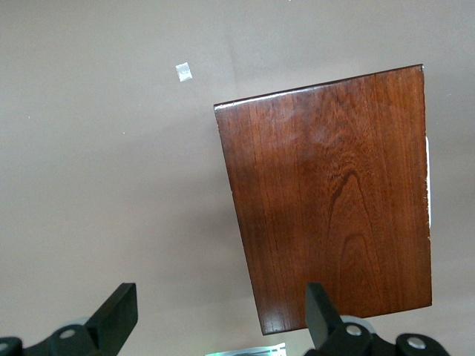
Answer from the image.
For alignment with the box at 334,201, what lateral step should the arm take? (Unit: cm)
13.4 cm right.

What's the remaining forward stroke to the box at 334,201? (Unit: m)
About 0.215 m.

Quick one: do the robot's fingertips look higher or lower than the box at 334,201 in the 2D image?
Lower.

